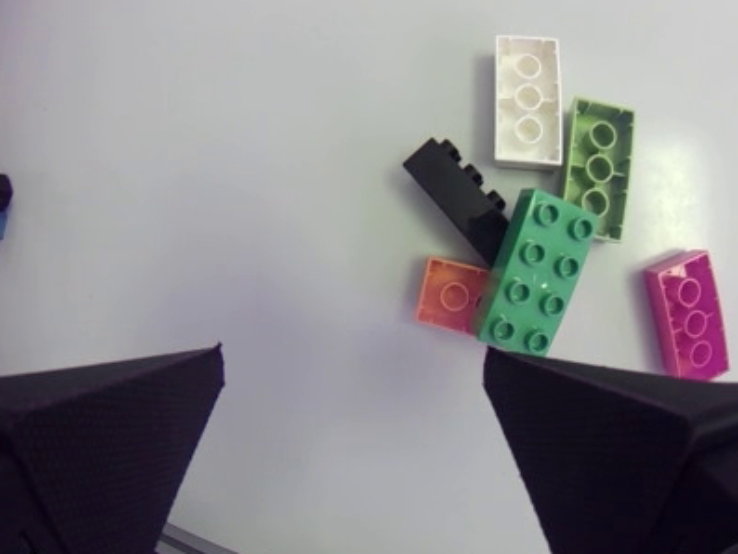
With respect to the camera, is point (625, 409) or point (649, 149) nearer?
point (625, 409)

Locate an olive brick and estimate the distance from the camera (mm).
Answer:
(597, 164), 171 mm

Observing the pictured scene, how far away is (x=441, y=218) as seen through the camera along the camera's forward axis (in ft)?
0.690

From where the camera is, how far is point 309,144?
22.9 centimetres

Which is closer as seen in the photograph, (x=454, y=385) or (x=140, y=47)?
(x=454, y=385)

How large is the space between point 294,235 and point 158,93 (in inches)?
6.25

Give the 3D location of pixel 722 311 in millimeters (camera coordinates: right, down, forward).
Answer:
(186, 22, 165)

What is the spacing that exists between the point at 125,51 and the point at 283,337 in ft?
0.889

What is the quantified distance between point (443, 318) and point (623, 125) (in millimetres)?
126

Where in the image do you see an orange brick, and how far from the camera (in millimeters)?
(452, 294), 192 millimeters

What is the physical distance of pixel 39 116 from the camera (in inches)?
12.66

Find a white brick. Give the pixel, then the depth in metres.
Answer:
[528,99], 0.173 metres

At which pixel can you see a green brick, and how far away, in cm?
(541,270), 15.5 cm

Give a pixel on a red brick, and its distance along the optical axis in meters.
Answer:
(688, 309), 0.158 meters

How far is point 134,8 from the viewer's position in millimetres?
269

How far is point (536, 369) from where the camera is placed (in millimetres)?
86

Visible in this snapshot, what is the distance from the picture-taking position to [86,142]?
0.962ft

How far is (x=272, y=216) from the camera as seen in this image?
0.239m

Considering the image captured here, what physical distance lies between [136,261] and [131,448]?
0.828ft

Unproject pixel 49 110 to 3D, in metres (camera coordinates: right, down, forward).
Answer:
(-0.325, -0.163, 0.314)

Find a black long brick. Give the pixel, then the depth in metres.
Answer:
(458, 197), 0.177 metres

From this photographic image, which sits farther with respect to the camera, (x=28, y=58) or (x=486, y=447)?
(x=28, y=58)

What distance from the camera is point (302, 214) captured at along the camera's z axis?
234 mm
